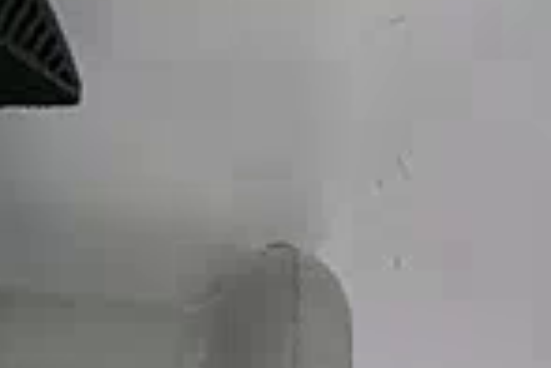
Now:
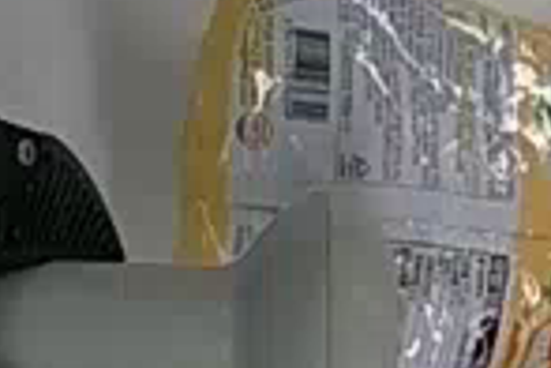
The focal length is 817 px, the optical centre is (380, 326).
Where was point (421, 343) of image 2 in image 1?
out of view
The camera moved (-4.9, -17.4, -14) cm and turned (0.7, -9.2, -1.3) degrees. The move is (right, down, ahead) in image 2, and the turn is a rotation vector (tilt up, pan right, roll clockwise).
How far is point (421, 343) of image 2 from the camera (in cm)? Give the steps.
In image 1: out of view, so can't triangulate
Depth by eye ≈ 30.1 cm
